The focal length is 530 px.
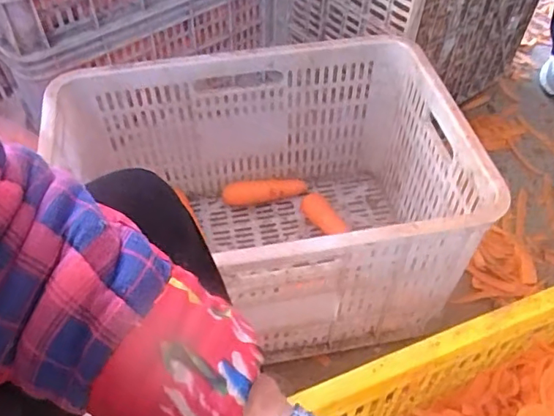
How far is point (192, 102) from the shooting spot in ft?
2.631

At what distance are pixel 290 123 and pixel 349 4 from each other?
0.221m

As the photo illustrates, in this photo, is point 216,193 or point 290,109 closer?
point 290,109

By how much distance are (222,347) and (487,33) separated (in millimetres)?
919

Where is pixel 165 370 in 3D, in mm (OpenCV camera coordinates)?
(-55, 80, 261)

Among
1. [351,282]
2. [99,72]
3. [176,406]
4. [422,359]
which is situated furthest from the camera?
[99,72]

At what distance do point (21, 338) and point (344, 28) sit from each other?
2.657 ft

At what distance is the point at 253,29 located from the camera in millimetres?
1053

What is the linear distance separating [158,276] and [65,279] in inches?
1.80

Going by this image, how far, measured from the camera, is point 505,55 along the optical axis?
1.138 m

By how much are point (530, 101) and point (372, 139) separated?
441 millimetres

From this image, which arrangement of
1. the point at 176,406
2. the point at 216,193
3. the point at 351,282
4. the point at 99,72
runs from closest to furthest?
the point at 176,406 < the point at 351,282 < the point at 99,72 < the point at 216,193

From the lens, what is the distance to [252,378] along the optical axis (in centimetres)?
27.5

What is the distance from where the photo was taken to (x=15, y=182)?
27.7 cm

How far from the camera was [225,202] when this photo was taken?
36.82 inches

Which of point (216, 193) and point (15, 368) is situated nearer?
point (15, 368)

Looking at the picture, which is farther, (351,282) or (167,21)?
(167,21)

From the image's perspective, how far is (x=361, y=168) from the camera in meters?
0.981

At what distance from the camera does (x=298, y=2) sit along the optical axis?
98.6 centimetres

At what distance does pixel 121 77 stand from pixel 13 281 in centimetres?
54.3

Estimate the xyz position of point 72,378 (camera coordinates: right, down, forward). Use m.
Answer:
(-0.103, 0.086, 0.270)

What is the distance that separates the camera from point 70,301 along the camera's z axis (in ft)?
0.864

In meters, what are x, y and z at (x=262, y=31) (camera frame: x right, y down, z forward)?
(-0.029, -0.353, 1.071)
